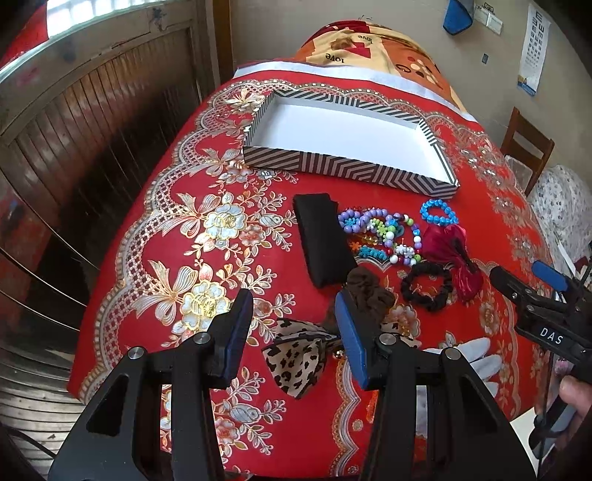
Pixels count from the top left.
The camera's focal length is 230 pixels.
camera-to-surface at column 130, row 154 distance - 37.4 centimetres
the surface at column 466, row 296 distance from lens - 21.2 centimetres
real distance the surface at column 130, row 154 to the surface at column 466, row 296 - 63.6 centimetres
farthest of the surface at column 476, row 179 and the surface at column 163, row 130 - the surface at column 163, row 130
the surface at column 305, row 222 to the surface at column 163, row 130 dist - 50.8 centimetres
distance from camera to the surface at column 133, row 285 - 21.3 centimetres
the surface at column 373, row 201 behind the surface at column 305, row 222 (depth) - 5.8 centimetres
